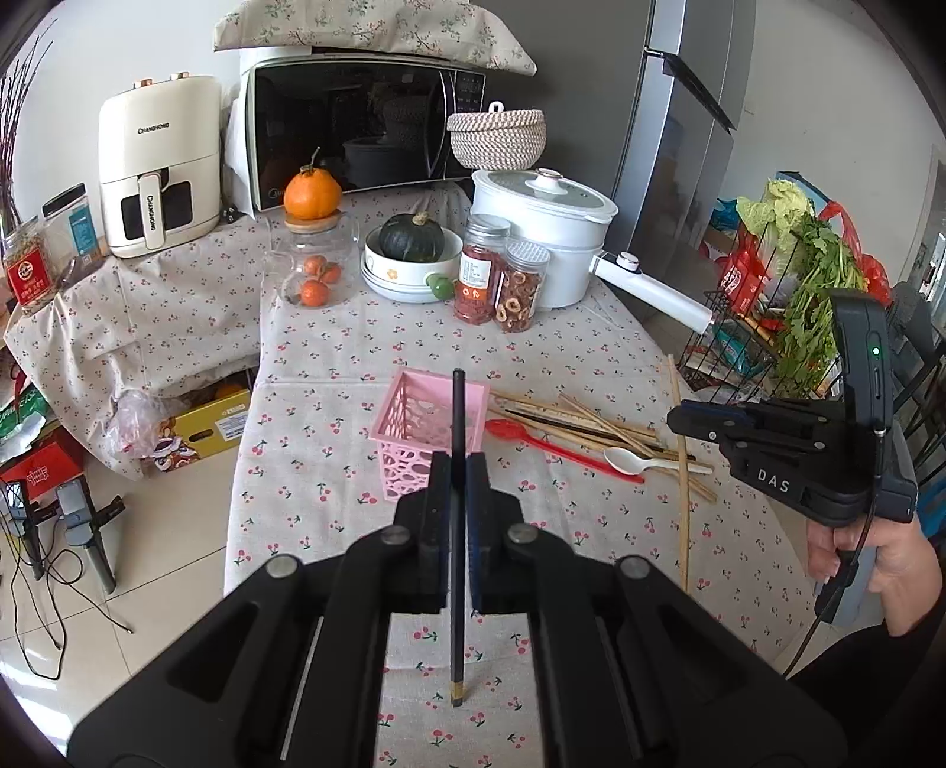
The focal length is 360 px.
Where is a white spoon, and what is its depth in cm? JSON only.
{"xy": [622, 459], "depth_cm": 36.2}
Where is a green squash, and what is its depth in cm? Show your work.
Pixel: (408, 236)
Edges: (378, 237), (444, 237)
Size in the image = 444 - 378 = 66 px
True size ~ 9.7 cm
Depth = focal length * true size / size in the image = 360 * 9.7 / 66 = 52.9 cm
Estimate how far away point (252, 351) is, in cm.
60.4
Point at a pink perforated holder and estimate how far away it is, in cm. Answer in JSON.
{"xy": [412, 428], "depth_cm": 33.6}
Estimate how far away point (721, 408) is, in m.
0.191
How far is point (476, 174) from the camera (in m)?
0.509
